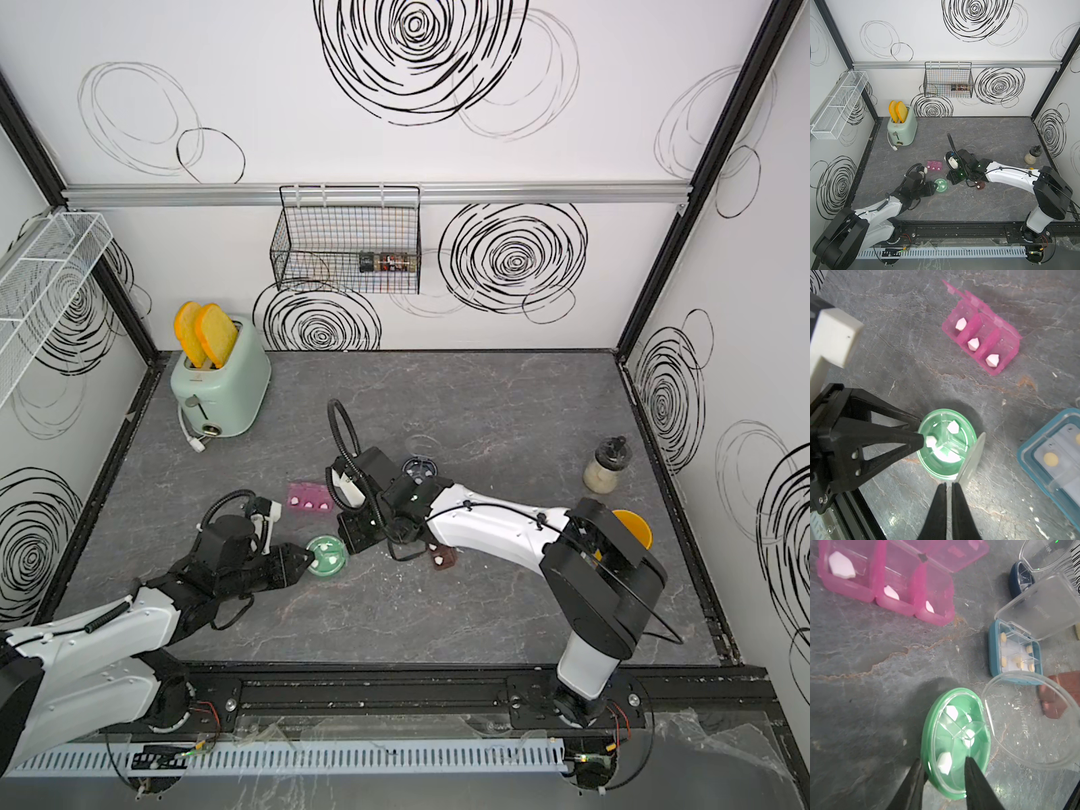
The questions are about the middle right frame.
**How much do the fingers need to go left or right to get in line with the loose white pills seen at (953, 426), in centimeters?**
The left/right gap between the gripper fingers and the loose white pills seen at (953, 426) measures 0.4 centimeters to the right.

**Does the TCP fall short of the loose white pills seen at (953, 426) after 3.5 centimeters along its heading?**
Yep.

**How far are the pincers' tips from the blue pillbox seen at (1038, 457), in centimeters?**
The distance from the fingertips to the blue pillbox seen at (1038, 457) is 9.8 centimeters.

